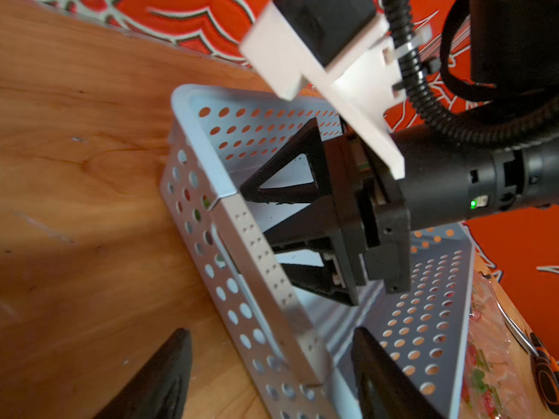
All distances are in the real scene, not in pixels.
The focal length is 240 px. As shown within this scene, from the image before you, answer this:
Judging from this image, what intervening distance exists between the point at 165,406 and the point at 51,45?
0.251 meters

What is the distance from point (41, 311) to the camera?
0.115m

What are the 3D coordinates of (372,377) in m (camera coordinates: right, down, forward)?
(0.029, 0.049, 0.079)

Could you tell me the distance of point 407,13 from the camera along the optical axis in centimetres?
7.7

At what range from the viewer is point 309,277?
0.145 m

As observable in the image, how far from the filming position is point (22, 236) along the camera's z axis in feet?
0.401

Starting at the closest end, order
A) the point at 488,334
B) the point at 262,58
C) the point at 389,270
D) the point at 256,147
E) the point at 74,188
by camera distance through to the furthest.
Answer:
the point at 262,58 → the point at 389,270 → the point at 74,188 → the point at 256,147 → the point at 488,334

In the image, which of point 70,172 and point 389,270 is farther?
point 70,172

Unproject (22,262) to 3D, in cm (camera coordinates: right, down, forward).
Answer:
(-12.9, 2.5, 11.8)

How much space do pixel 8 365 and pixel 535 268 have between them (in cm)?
82.0

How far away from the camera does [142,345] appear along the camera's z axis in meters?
0.132

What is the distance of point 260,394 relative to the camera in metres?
0.156

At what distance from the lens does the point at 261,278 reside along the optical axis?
9.9 centimetres

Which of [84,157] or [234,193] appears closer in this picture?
[234,193]

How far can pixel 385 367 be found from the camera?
0.247 ft

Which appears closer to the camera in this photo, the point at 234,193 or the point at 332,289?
the point at 234,193

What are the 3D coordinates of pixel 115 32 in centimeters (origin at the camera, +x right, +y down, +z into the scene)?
(-16.0, -16.2, 22.6)

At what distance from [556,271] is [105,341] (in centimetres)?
79.4

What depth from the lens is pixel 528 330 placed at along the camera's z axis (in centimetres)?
50.1

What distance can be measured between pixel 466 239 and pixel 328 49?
0.298 metres

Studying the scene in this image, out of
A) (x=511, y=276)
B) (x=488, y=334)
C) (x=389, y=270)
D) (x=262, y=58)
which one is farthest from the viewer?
(x=511, y=276)

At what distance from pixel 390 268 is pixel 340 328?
0.127 metres

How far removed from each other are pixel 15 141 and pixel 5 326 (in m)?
0.100
